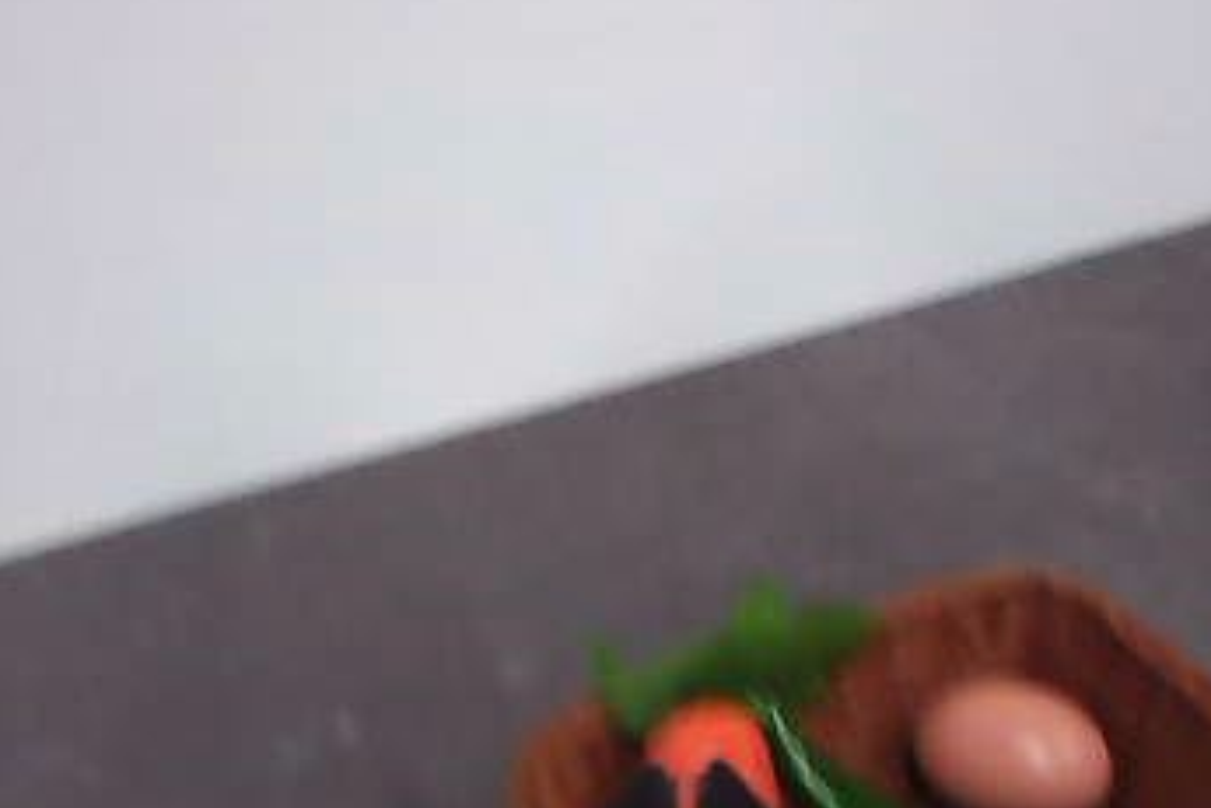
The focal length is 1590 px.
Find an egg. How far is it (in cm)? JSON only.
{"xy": [1006, 746], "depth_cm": 47.8}
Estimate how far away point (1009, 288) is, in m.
0.89
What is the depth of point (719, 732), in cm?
46.0
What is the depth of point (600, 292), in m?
0.81
